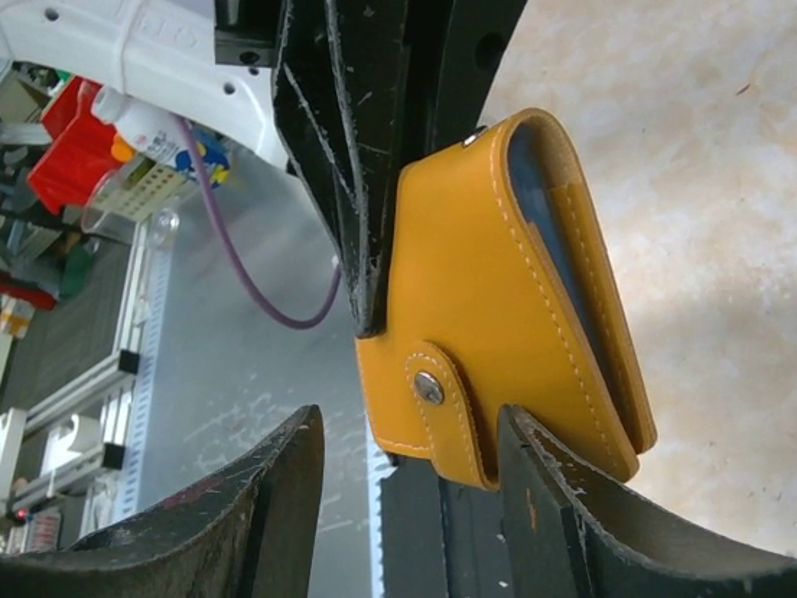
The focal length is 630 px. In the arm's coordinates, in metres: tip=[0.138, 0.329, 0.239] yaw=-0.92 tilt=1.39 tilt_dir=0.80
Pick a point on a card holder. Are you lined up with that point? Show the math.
Card holder: at (472, 306)
Going straight down, the gripper lands at: (439, 430)
Error right in the picture ≈ 0.023 m
Error up in the picture ≈ 0.019 m
Picture right, in the arm's axes = (cos(yaw), sin(yaw)) = (cos(-0.92), sin(-0.92)) = (0.606, -0.796)
Picture up, in the arm's axes = (-sin(yaw), cos(yaw)) = (0.796, 0.606)
Move = error right · picture right + error up · picture up = 0.023 · (0.606, -0.796) + 0.019 · (0.796, 0.606) = (0.029, -0.007) m
Target = tip + move = (0.138, 0.329) + (0.029, -0.007) = (0.167, 0.322) m
Length of the move = √(0.029² + (-0.007)²) = 0.030 m
Lined up (within 0.02 m)? 0.030 ≥ 0.02, so no
